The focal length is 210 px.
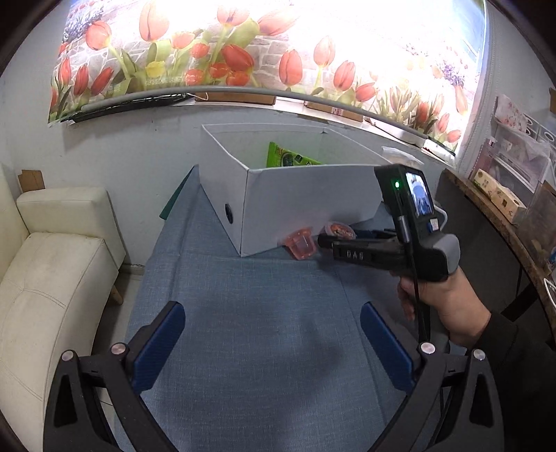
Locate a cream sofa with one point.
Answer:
(52, 278)

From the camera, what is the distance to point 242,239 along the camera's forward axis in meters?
0.253

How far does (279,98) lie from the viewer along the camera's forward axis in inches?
26.79

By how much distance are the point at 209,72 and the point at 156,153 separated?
0.922 ft

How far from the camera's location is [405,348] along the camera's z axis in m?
0.065

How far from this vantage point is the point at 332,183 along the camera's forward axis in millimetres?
263

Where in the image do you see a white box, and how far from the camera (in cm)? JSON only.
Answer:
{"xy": [306, 202], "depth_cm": 26.2}

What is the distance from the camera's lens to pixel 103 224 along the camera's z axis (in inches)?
22.59

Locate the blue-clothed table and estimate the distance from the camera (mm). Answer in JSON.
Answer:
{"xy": [243, 313], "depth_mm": 215}

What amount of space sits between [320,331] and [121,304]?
3.017 ft

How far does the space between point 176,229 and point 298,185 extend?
0.184 meters

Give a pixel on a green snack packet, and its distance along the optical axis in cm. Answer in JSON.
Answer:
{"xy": [285, 156], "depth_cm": 39.3}

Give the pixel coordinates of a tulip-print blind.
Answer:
(243, 52)

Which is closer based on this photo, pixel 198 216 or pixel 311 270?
pixel 311 270

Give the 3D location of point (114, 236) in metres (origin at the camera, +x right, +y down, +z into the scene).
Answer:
(-0.618, -0.014, 0.657)

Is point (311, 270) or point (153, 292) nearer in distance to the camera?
point (153, 292)

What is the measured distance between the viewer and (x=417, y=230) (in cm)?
15.9

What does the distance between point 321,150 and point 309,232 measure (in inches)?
11.10

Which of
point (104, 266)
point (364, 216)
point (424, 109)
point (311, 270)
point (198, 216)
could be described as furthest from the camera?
point (104, 266)

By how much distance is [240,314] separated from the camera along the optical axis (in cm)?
21.4

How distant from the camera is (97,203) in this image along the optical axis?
0.517m

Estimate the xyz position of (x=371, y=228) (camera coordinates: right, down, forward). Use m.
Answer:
(0.183, -0.022, 0.373)
